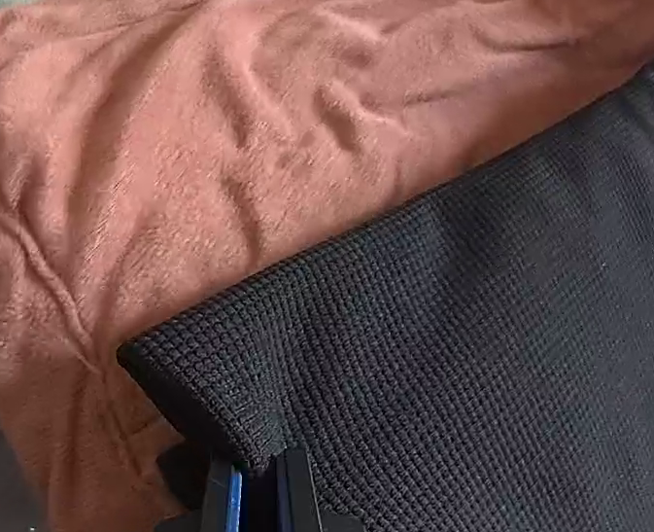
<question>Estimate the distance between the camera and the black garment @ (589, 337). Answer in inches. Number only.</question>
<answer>6.6</answer>
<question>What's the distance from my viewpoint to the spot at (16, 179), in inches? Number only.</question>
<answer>6.1</answer>
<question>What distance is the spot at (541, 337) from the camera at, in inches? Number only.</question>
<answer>6.3</answer>
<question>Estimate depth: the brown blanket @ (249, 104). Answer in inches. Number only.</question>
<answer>7.6</answer>
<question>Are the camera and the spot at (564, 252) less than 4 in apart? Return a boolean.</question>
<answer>False</answer>
